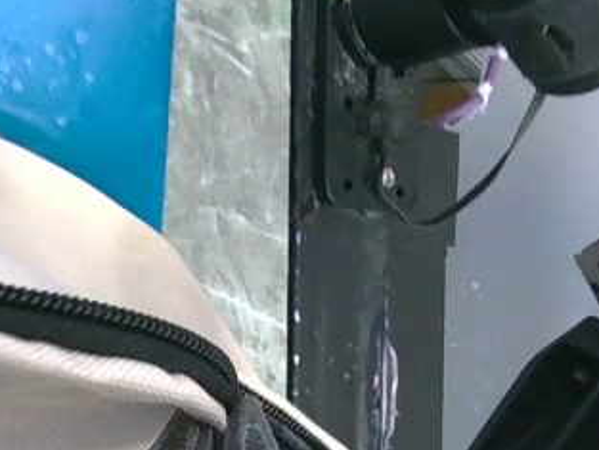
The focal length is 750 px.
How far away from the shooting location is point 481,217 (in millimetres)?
468

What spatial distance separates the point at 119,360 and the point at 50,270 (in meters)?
0.08

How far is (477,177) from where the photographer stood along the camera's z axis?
1.536ft

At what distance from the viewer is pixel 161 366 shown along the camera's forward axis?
137mm

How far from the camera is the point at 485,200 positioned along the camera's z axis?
47.1 cm

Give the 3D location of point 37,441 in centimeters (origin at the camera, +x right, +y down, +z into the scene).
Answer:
(-5.5, 4.5, 15.0)

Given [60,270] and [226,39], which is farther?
[226,39]

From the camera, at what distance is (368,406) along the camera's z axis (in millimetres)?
393

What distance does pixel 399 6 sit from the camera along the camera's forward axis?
0.36 m

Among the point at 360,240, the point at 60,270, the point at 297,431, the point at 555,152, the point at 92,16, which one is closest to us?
the point at 297,431

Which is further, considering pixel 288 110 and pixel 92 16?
pixel 288 110

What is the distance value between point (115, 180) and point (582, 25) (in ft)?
0.60

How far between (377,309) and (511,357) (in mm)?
135

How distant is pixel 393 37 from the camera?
36.9 centimetres

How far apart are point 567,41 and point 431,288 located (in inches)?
6.68

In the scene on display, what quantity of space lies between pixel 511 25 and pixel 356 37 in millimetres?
93

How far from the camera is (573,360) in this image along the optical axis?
0.18m

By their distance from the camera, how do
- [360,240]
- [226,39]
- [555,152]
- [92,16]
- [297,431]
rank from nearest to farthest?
[297,431]
[92,16]
[226,39]
[360,240]
[555,152]

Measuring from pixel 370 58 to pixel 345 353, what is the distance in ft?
0.48

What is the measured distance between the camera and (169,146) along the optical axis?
32.1 cm

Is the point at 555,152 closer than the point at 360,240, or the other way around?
the point at 360,240

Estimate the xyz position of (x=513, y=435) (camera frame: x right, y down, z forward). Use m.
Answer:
(0.054, 0.053, 0.185)

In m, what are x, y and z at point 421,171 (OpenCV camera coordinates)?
(0.068, -0.029, 0.429)
